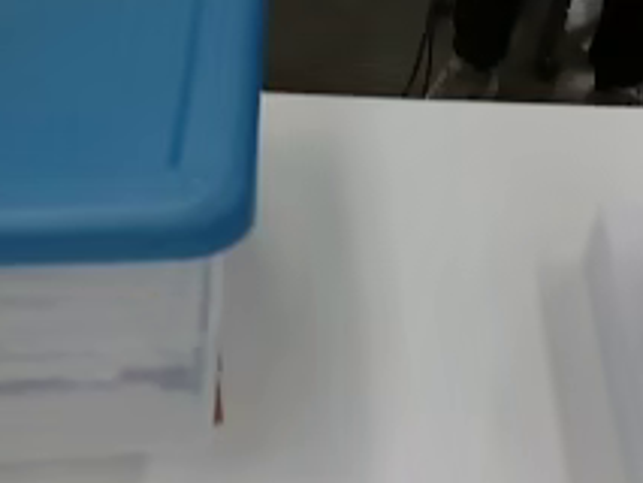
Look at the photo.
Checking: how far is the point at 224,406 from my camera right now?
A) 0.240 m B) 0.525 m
B
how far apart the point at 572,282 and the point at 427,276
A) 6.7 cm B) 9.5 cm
B
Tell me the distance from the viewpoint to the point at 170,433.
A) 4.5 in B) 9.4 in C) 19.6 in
C
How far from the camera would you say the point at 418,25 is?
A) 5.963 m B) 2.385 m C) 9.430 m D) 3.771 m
B
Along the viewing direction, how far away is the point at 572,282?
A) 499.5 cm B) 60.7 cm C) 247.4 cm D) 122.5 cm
B
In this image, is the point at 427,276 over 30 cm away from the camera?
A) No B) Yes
B
